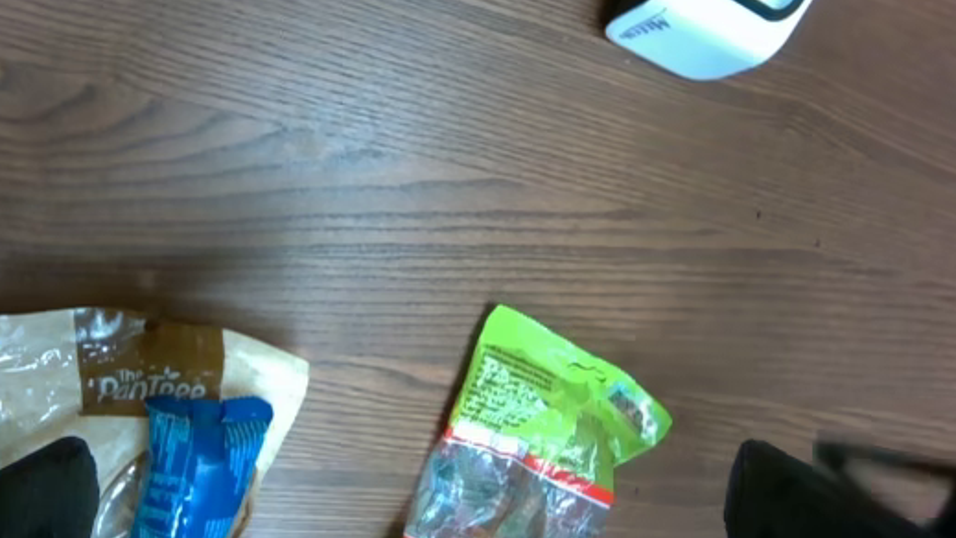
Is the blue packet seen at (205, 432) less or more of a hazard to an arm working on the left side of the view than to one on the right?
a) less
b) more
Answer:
b
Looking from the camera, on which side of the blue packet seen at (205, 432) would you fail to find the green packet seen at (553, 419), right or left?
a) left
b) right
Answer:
a
